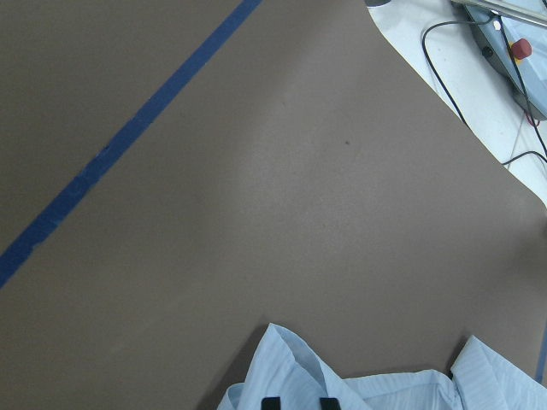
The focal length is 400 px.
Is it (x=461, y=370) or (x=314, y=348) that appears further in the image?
(x=461, y=370)

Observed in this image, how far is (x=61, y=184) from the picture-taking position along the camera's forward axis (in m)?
0.204

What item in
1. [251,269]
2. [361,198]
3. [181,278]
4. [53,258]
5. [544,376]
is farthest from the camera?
[544,376]

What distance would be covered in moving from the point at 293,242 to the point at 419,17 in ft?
1.470

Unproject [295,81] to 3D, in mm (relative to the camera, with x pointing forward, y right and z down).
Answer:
(292, 16, -93)

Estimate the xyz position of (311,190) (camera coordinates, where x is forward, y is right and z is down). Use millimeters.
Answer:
(280, 26, -12)

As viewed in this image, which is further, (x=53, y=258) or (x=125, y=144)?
(x=125, y=144)

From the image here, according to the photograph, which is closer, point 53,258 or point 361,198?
point 53,258

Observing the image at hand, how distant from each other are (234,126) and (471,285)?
24.2cm

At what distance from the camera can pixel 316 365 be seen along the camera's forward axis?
9.33 inches

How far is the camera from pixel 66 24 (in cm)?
22.2

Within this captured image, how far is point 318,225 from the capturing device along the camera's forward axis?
277 mm

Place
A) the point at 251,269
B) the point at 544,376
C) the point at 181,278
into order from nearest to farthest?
the point at 181,278 < the point at 251,269 < the point at 544,376

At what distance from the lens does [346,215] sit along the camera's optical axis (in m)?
0.291

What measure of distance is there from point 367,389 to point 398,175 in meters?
0.164

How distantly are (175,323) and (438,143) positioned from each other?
273mm

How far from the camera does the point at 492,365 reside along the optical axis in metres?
0.326

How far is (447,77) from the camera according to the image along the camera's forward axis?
1.826 ft

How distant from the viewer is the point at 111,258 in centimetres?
20.9

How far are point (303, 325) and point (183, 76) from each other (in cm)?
17.6

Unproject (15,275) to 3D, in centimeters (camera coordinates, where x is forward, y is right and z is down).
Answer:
(18.7, -12.2, 3.2)

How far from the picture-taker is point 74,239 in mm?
202

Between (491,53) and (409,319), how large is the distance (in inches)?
19.38
